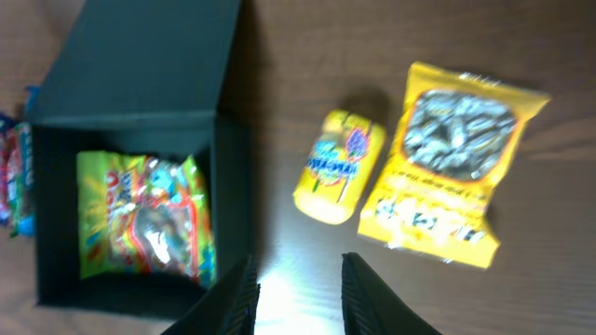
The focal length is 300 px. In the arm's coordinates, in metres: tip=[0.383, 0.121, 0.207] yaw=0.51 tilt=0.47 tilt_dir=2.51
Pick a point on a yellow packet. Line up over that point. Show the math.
Yellow packet: at (468, 113)
Spot straight below the gripper: (335, 206)
Offset right in the image ≈ 0.110 m
Offset up in the image ≈ 0.080 m
Image right, in the arm's axes = (cos(yaw), sin(yaw)) = (cos(0.51), sin(0.51)) = (0.873, 0.488)
Image up, in the arm's axes = (-sin(yaw), cos(yaw)) = (-0.488, 0.873)
Move = offset right × image right + offset up × image up = 0.110 × (0.873, 0.488) + 0.080 × (-0.488, 0.873) = (0.057, 0.124) m
New position = tip + move = (0.383, 0.121) + (0.057, 0.124) = (0.440, 0.245) m
Distance to move = √(0.057² + 0.124²) = 0.136 m
Lined up to begin with (within 0.02 m)? 0.136 ≥ 0.02, so no
